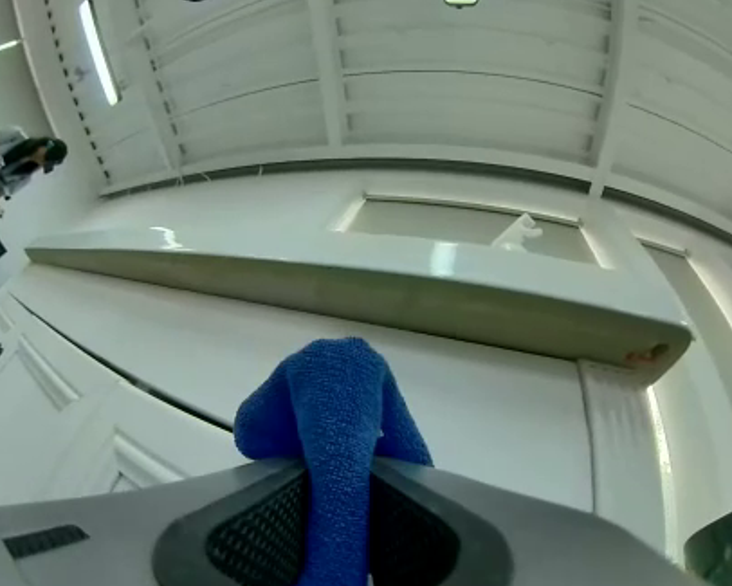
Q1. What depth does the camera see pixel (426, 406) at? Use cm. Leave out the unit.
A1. 13.7

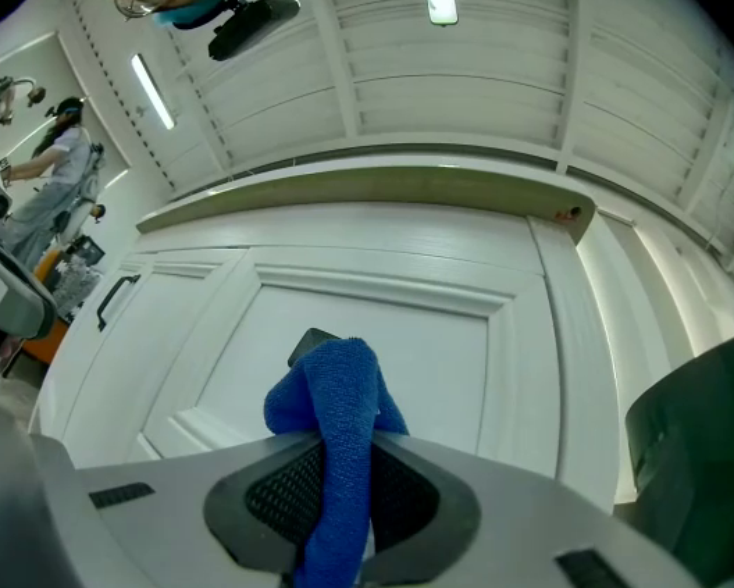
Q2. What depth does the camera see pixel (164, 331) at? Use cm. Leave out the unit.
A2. 17.2

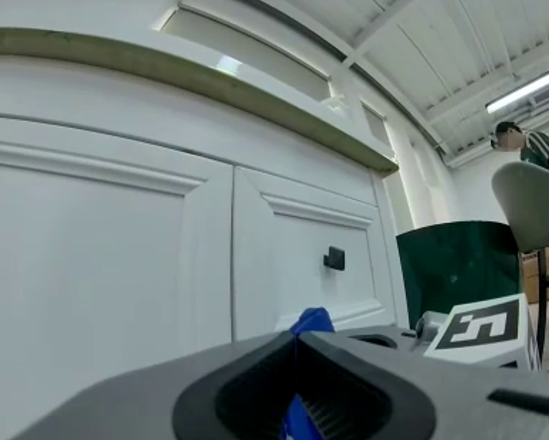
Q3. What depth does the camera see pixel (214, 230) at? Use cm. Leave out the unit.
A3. 21.4

